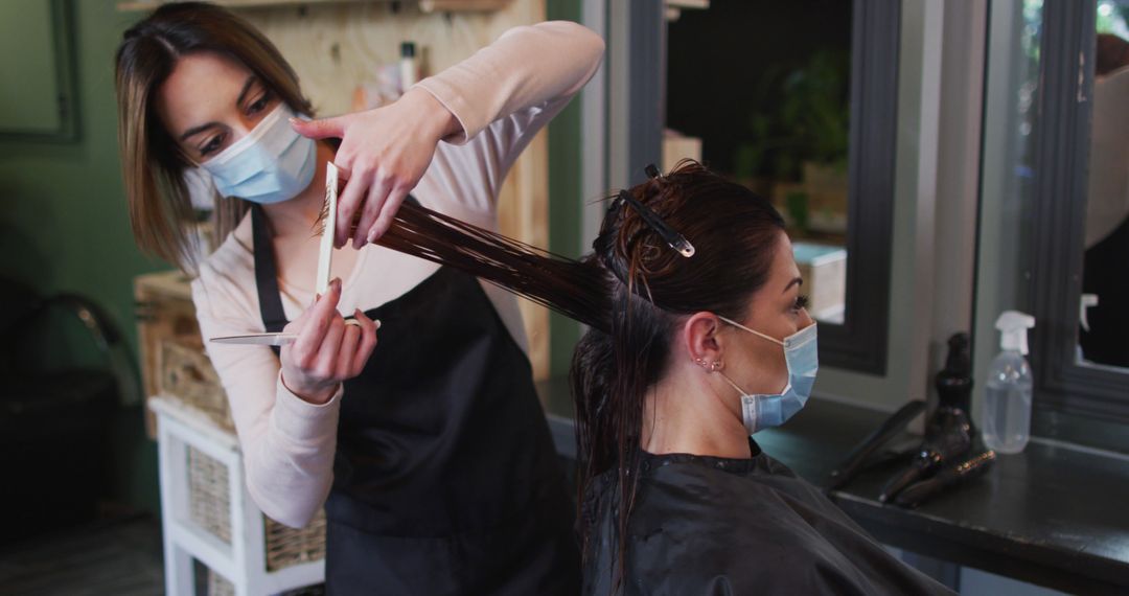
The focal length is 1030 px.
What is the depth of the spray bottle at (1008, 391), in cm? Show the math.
Opposite edges: (1015, 310), (1003, 454)
True span ~ 27.1 cm
Apparent span = sqrt((1015 - 1003)**2 + (454 - 310)**2) = 144 px
Depth = focal length * true span / apparent span = 1030 * 27.1 / 144 = 193.8 cm
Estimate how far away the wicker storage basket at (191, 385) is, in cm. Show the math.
Opposite edges: (162, 341), (232, 431)
True span ~ 28.9 cm
Apparent span = sqrt((232 - 162)**2 + (431 - 341)**2) = 114 px
Depth = focal length * true span / apparent span = 1030 * 28.9 / 114 = 261.1 cm
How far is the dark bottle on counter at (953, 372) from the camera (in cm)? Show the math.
Opposite edges: (963, 331), (963, 412)
True span ~ 14.7 cm
Apparent span = 412 - 331 = 81 px
Depth = focal length * true span / apparent span = 1030 * 14.7 / 81 = 186.9 cm
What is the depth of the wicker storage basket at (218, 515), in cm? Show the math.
Opposite edges: (188, 486), (322, 557)
True span ~ 36.6 cm
Apparent span = sqrt((322 - 188)**2 + (557 - 486)**2) = 152 px
Depth = focal length * true span / apparent span = 1030 * 36.6 / 152 = 248.0 cm
